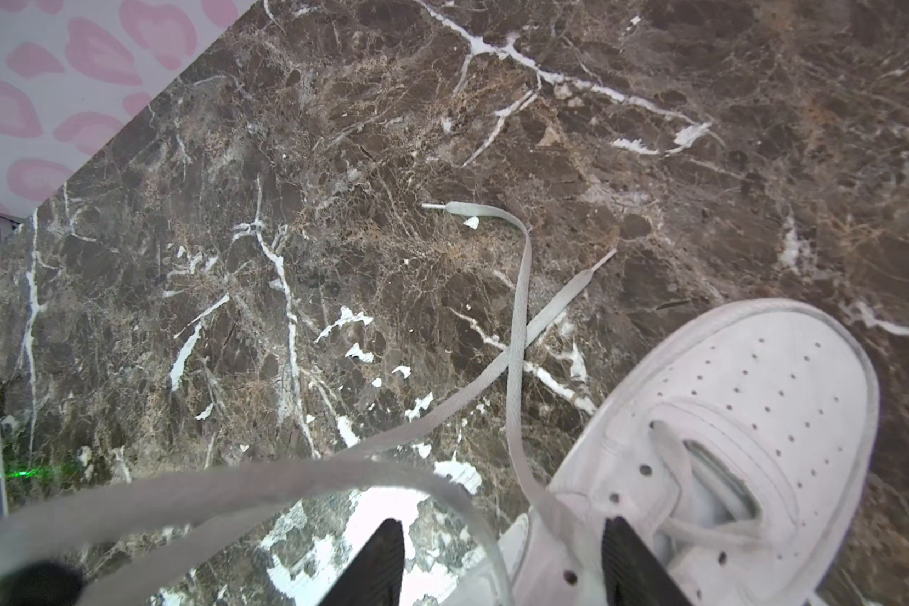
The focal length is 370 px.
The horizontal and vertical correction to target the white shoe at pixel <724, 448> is 72 millimeters to the right and 3 millimeters up.
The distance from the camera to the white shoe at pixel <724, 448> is 117 millimeters.
